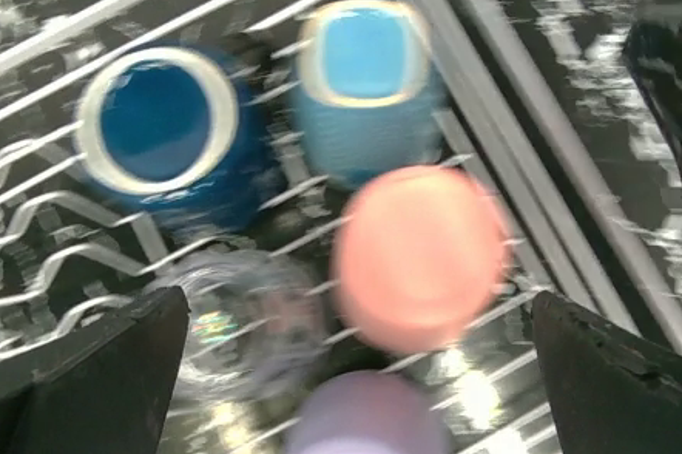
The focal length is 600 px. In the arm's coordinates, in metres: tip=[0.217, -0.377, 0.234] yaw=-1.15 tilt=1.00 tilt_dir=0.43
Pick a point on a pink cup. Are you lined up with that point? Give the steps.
Pink cup: at (422, 252)
Going straight down, the gripper lands at: (364, 305)
Gap right in the image ~ 0.021 m
Gap up in the image ~ 0.019 m
Image right, in the arm's axes = (cos(yaw), sin(yaw)) = (cos(-1.15), sin(-1.15)) = (0.408, -0.913)
Image up, in the arm's axes = (-sin(yaw), cos(yaw)) = (0.913, 0.408)
Move = gap right * image right + gap up * image up = 0.021 * (0.408, -0.913) + 0.019 * (0.913, 0.408) = (0.026, -0.011) m
Target = tip + move = (0.217, -0.377) + (0.026, -0.011) = (0.243, -0.388) m
Length of the move = sqrt(0.026**2 + (-0.011)**2) = 0.028 m
Lined up (within 0.02 m)? 0.028 >= 0.02, so no
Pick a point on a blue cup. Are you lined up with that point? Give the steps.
Blue cup: at (172, 136)
Going straight down, the gripper lands at: (364, 305)
Gap right in the image ~ -0.092 m
Gap up in the image ~ 0.076 m
Image right, in the arm's axes = (cos(yaw), sin(yaw)) = (cos(-1.15), sin(-1.15)) = (0.408, -0.913)
Image up, in the arm's axes = (-sin(yaw), cos(yaw)) = (0.913, 0.408)
Move = gap right * image right + gap up * image up = -0.092 * (0.408, -0.913) + 0.076 * (0.913, 0.408) = (0.032, 0.115) m
Target = tip + move = (0.217, -0.377) + (0.032, 0.115) = (0.249, -0.262) m
Length of the move = sqrt(0.032**2 + 0.115**2) = 0.119 m
Lined up (within 0.02 m)? 0.119 >= 0.02, so no
